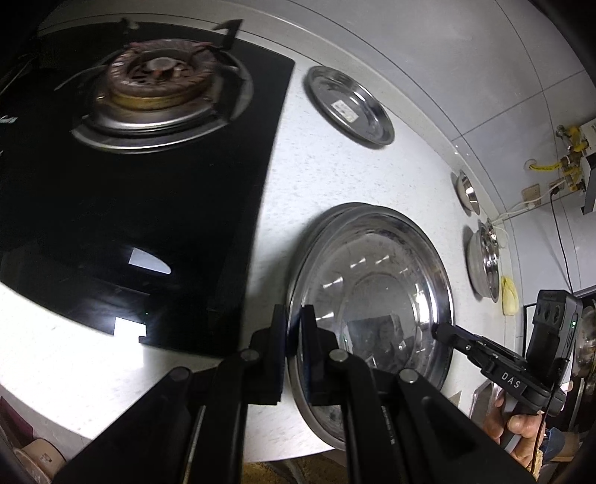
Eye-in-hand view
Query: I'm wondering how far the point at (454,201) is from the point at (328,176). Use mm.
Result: Around 374 mm, point to point.
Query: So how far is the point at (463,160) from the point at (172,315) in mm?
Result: I get 675 mm.
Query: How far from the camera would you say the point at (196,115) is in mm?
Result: Estimated at 151 mm.
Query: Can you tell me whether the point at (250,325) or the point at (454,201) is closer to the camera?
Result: Should be the point at (250,325).
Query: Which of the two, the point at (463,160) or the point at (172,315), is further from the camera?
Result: Probably the point at (463,160).
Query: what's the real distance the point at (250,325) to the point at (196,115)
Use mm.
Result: ~171 mm
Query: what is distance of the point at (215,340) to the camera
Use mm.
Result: 129 mm.
